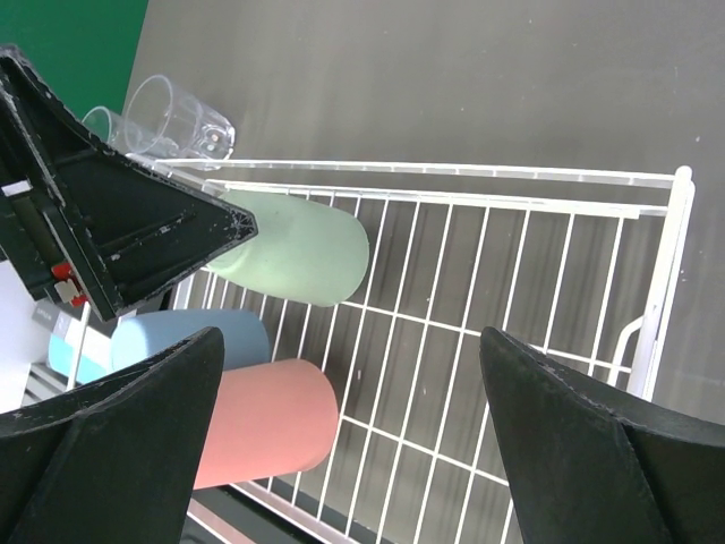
So how far away from us is the spot at pixel <585, 333> in this picture?
Answer:
29.2 cm
Does the spot at pixel <154, 187> appear deeper in the image than the spot at pixel <387, 288>?
Answer:
nope
What is the depth value of the spot at pixel <441, 363>?
Answer:
34.3 cm
how far away is the spot at pixel <543, 87> from the camera in this shot
Answer:
32.8 cm
